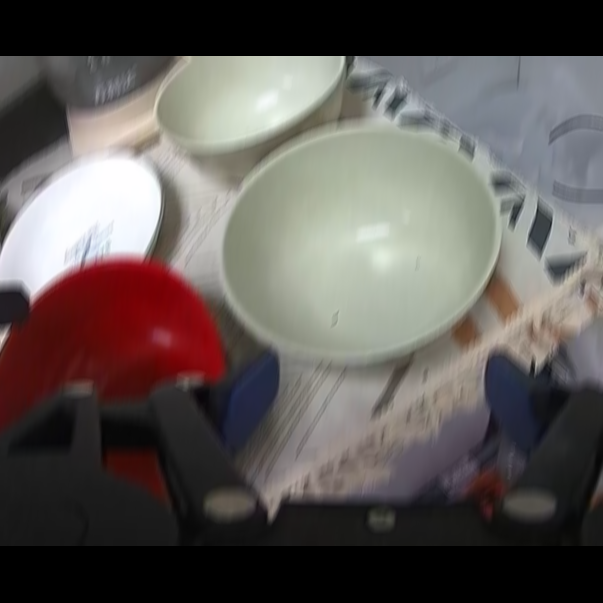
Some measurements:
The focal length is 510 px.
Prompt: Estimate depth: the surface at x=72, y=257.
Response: approx. 0.420m

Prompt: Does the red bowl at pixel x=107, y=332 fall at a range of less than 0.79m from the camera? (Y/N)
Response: Y

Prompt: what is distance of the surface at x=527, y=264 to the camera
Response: approx. 0.315m

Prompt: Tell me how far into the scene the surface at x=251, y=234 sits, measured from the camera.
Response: approx. 0.307m

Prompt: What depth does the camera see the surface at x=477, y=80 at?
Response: approx. 0.958m

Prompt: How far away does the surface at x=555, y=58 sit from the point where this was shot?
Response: approx. 0.871m

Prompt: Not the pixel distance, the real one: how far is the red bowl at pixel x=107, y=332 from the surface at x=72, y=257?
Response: approx. 0.128m

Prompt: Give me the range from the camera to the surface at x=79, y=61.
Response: approx. 0.382m

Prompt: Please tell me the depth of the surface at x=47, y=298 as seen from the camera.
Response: approx. 0.304m

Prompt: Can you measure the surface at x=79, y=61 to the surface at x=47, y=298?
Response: approx. 0.219m

